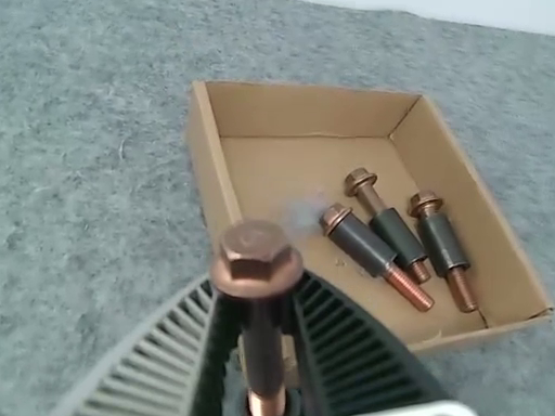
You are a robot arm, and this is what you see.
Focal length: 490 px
Report the depth value at the copper bolt at (257, 262). -> 110 millimeters
What is the distance between the camera and the spot at (461, 320)? -> 305 millimeters
Depth of the spot at (102, 405) from the viewer? -> 84 millimeters
From the camera, how far is the spot at (425, 221)? -> 321 millimeters
Is the spot at (433, 307) less than 750 millimeters out from the lens? Answer yes or no. -> yes
Q: distance between the spot at (159, 410) and the copper bolt at (257, 262)? -> 38 millimeters
